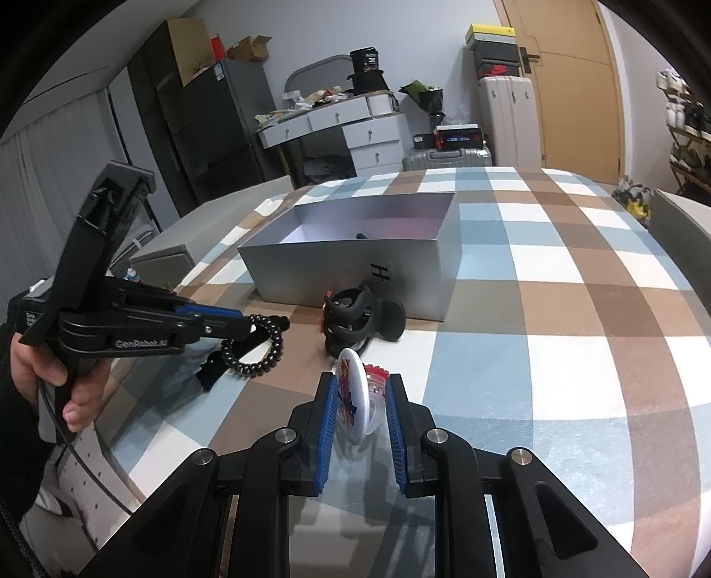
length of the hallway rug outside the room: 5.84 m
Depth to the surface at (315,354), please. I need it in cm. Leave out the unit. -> 19.6
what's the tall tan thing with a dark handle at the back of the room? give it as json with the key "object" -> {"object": "door"}
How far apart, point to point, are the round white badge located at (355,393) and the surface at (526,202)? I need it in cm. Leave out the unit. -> 36.5
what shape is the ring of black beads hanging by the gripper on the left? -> it's a round loop, like a circle.
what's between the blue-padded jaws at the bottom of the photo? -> a round white badge-like thing
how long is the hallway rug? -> the hallway rug is 5.84 m long.
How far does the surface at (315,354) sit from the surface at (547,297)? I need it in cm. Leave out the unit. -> 18.3
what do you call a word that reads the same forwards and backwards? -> a palindrome
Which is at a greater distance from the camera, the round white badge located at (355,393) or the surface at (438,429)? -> round white badge located at (355,393)
